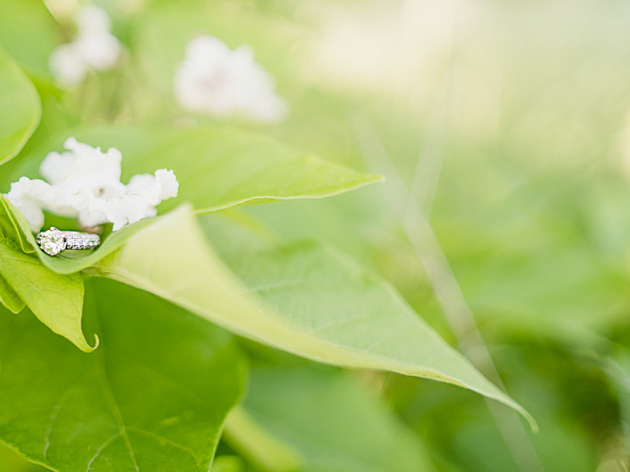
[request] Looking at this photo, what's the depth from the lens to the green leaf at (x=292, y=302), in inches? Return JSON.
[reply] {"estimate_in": 8.8}
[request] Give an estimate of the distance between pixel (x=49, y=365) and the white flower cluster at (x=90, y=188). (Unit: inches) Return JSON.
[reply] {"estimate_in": 2.5}
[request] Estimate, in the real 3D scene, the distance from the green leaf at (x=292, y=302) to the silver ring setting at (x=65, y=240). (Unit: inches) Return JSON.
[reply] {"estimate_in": 2.8}
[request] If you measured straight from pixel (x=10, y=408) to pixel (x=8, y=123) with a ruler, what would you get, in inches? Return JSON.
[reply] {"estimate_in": 3.7}
